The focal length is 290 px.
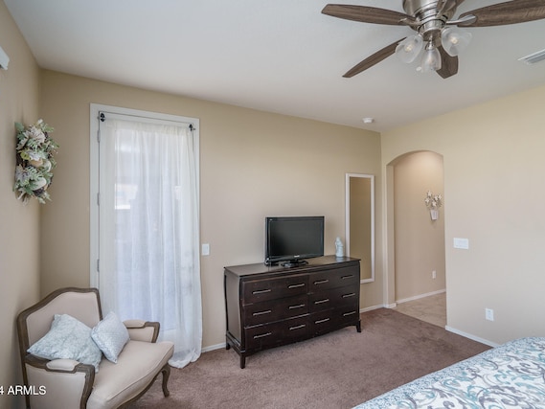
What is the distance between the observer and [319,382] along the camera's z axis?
2.56m

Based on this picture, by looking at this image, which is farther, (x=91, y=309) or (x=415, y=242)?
(x=415, y=242)

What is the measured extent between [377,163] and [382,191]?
0.45 meters

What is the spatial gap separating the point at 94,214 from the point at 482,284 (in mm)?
4188

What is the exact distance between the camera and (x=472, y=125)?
3.39 metres

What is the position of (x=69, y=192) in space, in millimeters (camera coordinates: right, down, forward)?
(-1800, -110, 2670)

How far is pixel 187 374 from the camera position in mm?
2765

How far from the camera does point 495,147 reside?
3.18m

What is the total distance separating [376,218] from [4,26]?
441 centimetres

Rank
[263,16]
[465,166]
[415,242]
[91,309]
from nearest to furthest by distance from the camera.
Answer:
[263,16] → [91,309] → [465,166] → [415,242]

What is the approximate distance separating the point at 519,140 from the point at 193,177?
137 inches

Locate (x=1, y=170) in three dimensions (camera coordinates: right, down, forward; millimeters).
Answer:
(-1555, -193, 1742)

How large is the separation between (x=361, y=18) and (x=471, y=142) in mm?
2751

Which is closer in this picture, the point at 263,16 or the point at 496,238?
the point at 263,16

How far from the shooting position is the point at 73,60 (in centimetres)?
244

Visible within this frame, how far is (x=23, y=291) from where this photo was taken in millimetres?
2112

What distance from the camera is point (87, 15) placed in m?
1.88

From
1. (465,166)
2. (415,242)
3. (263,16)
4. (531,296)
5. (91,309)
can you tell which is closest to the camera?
(263,16)

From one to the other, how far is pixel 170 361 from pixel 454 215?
3652 millimetres

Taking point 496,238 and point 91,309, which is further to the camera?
point 496,238

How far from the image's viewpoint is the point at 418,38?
1.51m

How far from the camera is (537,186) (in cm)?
284

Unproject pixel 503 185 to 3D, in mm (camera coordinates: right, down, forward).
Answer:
(2538, -210, 3115)
